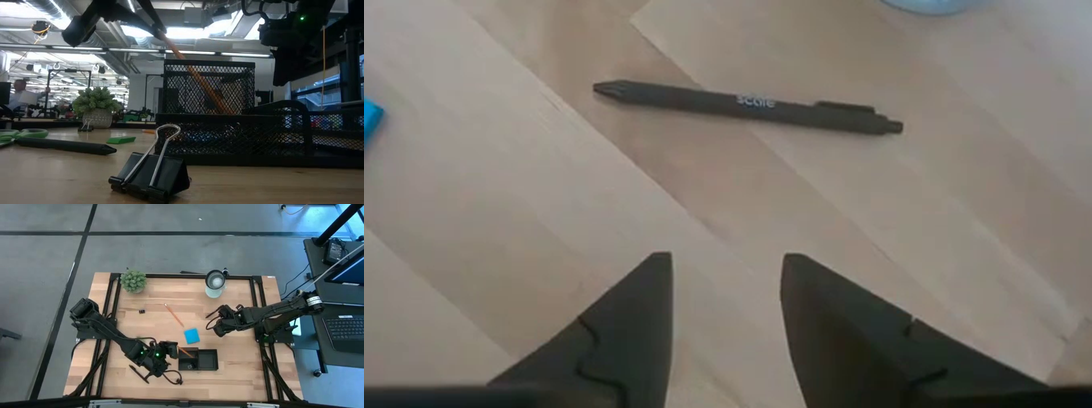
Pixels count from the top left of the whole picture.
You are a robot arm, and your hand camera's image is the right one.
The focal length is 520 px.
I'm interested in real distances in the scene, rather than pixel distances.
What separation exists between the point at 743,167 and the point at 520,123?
100 mm

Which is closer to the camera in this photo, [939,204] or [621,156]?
[621,156]

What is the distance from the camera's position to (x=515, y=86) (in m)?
0.221

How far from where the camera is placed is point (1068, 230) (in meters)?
0.271

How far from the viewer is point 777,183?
24.1 cm

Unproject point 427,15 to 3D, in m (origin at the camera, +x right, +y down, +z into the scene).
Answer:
(-0.132, -0.083, 0.216)

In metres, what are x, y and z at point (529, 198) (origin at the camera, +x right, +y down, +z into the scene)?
(-0.085, -0.003, 0.215)

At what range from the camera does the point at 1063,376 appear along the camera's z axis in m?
0.257

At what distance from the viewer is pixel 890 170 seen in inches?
10.01

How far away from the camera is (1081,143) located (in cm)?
28.0

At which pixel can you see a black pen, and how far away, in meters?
(748, 104), 0.238 meters

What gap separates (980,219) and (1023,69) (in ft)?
0.285

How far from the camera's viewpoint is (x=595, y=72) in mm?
230

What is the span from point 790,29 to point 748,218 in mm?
96

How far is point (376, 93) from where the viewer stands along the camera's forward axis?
207mm

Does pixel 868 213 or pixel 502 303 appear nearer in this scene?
pixel 502 303

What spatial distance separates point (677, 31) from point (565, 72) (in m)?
0.056

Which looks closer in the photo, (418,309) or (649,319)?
(649,319)
